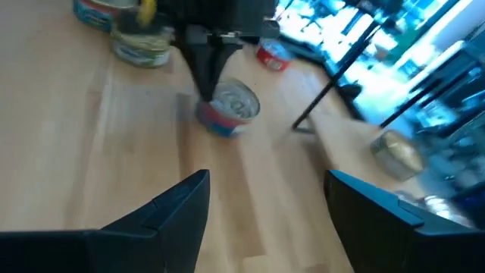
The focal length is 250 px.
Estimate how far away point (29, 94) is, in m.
0.254
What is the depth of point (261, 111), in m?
0.424
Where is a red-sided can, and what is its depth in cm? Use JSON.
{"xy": [273, 55], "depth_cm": 51.6}
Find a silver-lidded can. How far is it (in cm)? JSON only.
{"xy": [399, 159], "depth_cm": 38.1}
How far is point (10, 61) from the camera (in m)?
0.269
